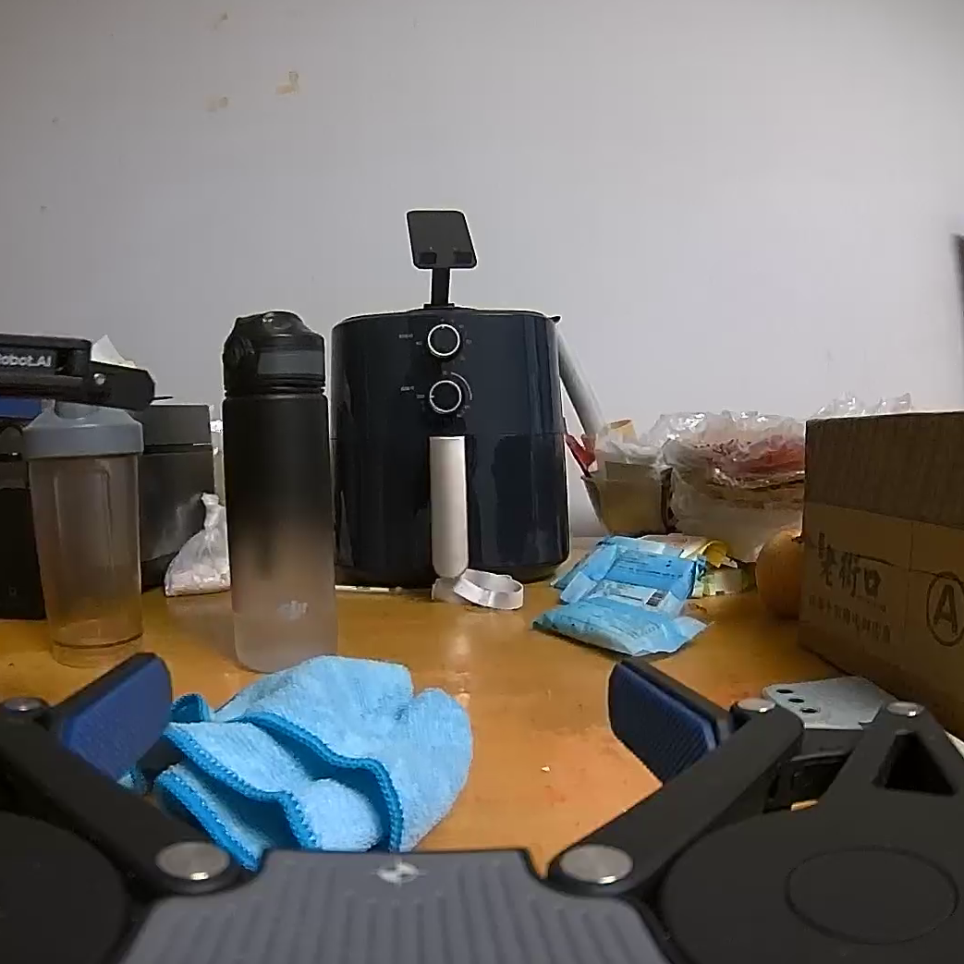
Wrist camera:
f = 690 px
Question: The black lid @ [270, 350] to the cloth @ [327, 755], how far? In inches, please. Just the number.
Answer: 11.2

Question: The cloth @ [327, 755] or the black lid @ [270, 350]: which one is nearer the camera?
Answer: cloth

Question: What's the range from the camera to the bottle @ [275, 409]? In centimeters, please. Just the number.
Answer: 44.2

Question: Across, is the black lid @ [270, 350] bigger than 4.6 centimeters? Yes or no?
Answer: yes

